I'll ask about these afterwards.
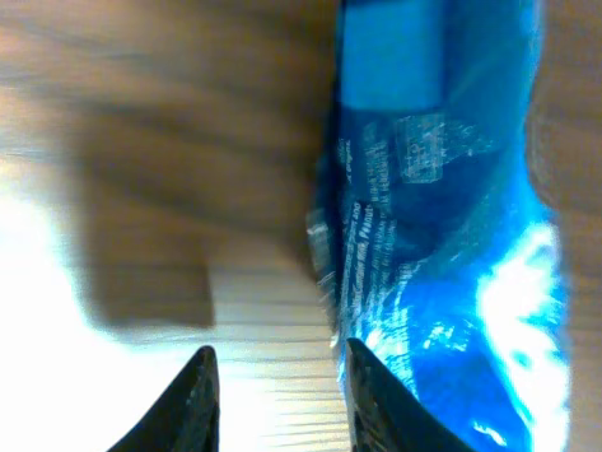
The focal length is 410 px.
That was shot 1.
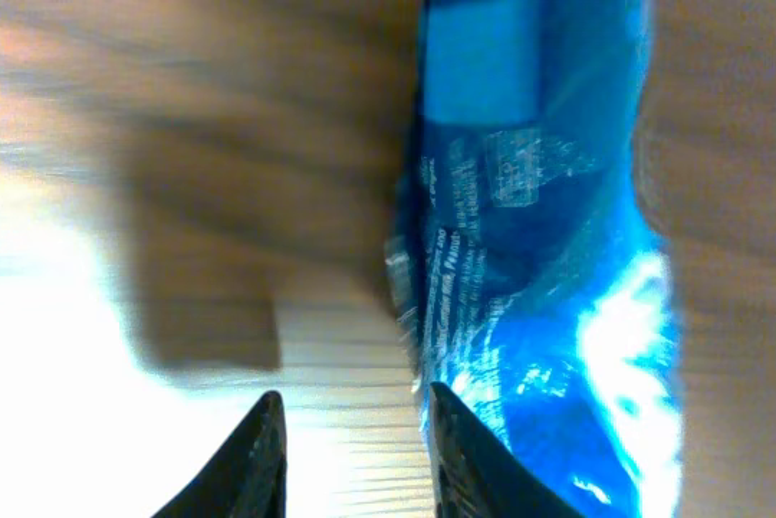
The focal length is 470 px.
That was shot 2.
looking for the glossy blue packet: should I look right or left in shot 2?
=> right
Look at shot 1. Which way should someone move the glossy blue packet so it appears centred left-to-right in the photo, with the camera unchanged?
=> left
